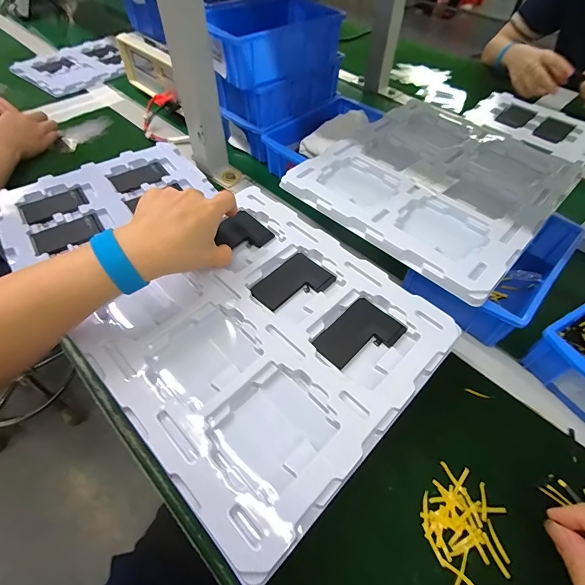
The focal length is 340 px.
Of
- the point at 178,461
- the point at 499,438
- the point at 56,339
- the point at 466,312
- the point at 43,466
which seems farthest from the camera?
the point at 43,466

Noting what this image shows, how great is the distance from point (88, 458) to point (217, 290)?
35.18 inches

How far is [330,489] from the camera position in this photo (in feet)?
0.83

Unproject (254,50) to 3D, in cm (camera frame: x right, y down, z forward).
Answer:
(-5.1, -31.9, 45.1)

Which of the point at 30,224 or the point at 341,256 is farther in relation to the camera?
the point at 30,224

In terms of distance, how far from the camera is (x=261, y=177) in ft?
2.00

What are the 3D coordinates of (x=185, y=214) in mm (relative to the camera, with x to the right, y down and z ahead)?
(-98, -71, 313)

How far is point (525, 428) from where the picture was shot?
331mm

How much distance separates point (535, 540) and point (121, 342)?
0.39 meters

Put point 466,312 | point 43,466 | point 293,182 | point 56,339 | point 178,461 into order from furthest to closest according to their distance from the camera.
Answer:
point 43,466, point 293,182, point 466,312, point 56,339, point 178,461

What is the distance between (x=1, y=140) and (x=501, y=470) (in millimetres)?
773

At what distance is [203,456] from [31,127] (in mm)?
614

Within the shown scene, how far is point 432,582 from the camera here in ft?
0.85

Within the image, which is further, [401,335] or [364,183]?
[364,183]

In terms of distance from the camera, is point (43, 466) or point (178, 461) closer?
point (178, 461)

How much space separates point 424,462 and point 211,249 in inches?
11.24

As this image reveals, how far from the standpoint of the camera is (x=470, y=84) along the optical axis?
901 millimetres

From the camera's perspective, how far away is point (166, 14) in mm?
404

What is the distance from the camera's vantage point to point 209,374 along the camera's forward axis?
308 millimetres

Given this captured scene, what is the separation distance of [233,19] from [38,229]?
41.6cm

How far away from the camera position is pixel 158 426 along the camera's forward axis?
27.6 cm

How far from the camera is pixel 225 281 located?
366mm

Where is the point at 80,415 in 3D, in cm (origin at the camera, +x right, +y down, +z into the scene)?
(-62.2, 36.1, 100.2)
